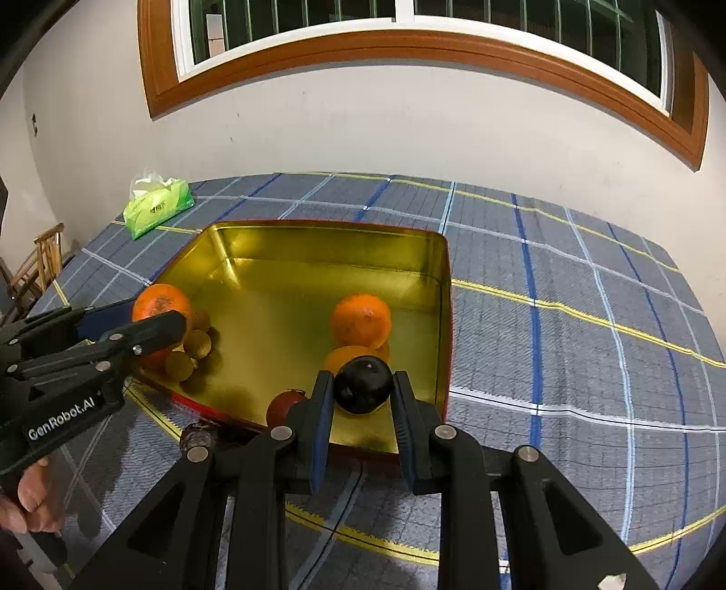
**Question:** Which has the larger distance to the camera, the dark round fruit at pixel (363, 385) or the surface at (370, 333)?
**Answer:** The surface at (370, 333) sits farther back.

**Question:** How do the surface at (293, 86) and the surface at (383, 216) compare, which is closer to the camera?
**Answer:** The surface at (383, 216) is in front.

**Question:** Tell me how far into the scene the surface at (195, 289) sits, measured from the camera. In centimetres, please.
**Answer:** Roughly 25.0 centimeters.

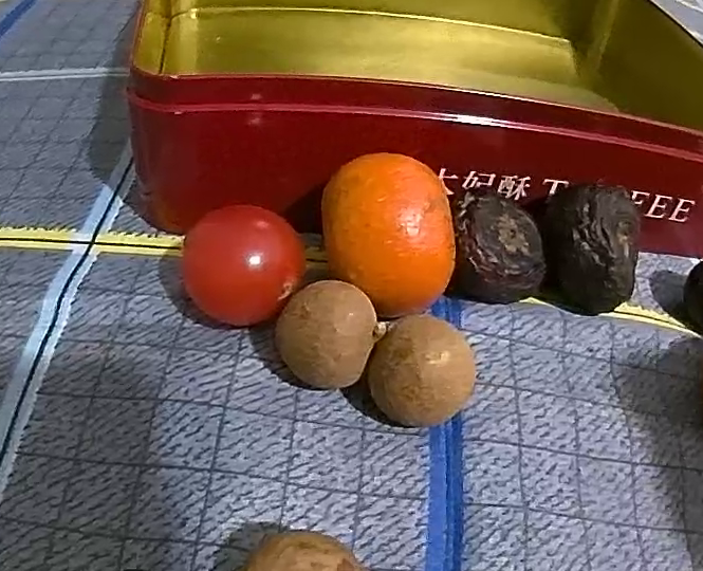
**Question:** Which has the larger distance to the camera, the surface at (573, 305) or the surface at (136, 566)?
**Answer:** The surface at (573, 305) sits farther back.

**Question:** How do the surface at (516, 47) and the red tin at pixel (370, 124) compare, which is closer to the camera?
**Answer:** The red tin at pixel (370, 124) is in front.

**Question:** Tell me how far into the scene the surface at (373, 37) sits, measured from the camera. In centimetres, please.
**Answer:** Roughly 30.2 centimeters.

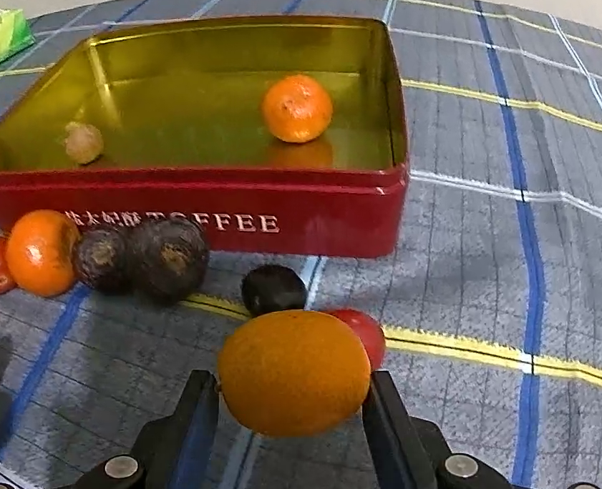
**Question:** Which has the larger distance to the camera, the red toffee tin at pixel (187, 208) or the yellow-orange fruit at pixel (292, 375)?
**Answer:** The red toffee tin sits farther back.

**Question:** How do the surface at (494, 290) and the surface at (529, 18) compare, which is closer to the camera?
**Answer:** The surface at (494, 290) is in front.

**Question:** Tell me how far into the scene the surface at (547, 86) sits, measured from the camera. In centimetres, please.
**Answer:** Roughly 32.0 centimeters.

